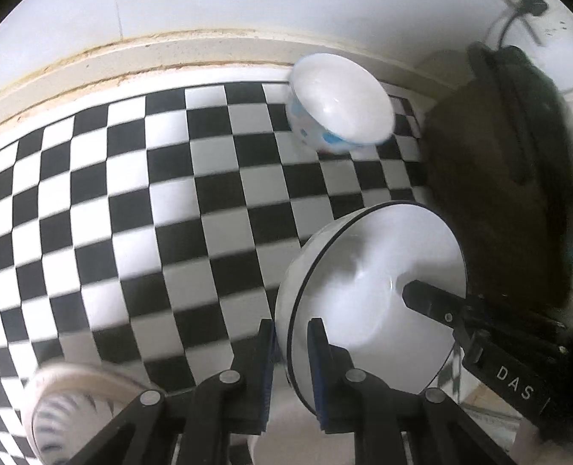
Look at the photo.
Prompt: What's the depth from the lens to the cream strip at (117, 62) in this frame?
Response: 19.8cm

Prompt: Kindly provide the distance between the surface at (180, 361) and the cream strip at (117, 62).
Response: 32.5cm

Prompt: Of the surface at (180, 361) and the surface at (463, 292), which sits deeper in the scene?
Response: The surface at (180, 361)

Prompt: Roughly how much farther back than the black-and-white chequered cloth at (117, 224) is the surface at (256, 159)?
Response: 5.0cm

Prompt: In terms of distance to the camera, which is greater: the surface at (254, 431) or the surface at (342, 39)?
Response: The surface at (342, 39)

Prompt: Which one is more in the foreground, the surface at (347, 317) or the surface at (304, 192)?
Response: The surface at (347, 317)

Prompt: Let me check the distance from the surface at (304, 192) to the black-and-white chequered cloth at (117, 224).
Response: 18.6cm

